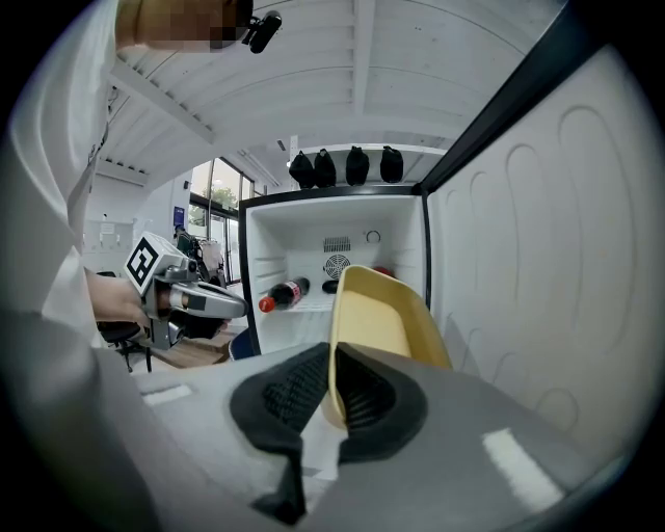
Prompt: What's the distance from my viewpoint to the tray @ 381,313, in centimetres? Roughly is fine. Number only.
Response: 18

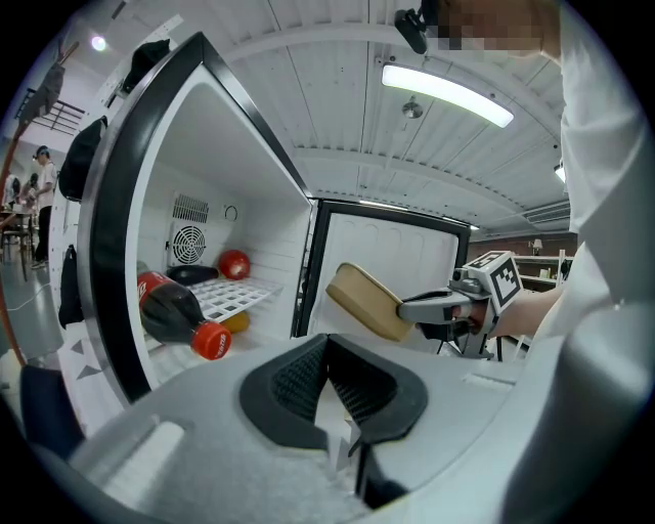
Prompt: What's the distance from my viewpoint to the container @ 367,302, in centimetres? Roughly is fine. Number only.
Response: 22

